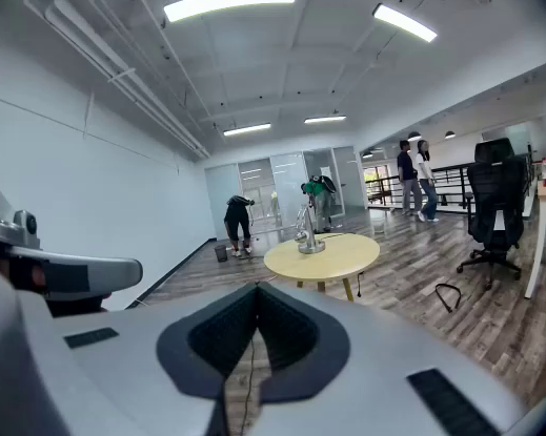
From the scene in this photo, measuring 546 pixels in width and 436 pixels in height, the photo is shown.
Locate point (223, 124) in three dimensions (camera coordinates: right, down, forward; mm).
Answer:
(-1498, -2904, 4270)

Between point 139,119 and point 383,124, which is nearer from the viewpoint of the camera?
point 139,119

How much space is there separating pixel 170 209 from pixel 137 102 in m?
2.053

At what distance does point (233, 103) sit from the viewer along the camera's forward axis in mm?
3559

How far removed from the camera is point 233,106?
3624mm

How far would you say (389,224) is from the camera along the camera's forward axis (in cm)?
313.7

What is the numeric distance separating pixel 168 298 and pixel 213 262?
1.303 meters

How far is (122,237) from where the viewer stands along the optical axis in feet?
5.003

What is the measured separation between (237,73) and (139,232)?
3.598 meters

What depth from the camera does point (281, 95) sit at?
11.836ft

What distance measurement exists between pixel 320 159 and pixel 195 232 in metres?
4.455

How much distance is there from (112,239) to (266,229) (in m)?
4.172

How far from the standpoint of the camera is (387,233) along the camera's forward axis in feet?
8.783

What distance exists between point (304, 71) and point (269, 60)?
0.988m

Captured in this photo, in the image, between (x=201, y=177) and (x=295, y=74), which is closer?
(x=295, y=74)

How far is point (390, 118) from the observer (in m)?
3.320

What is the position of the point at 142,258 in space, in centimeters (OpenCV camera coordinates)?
(-185.5, 63.6, 183.5)

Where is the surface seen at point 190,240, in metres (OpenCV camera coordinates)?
(-1.959, 0.560, 3.513)

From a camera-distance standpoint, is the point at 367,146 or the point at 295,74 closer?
the point at 295,74

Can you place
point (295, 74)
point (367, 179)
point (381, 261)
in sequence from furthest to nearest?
point (367, 179) > point (295, 74) > point (381, 261)

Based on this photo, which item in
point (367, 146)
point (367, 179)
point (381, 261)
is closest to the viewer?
point (381, 261)

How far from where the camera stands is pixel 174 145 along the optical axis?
3.219 metres

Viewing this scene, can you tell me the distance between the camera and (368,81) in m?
3.061
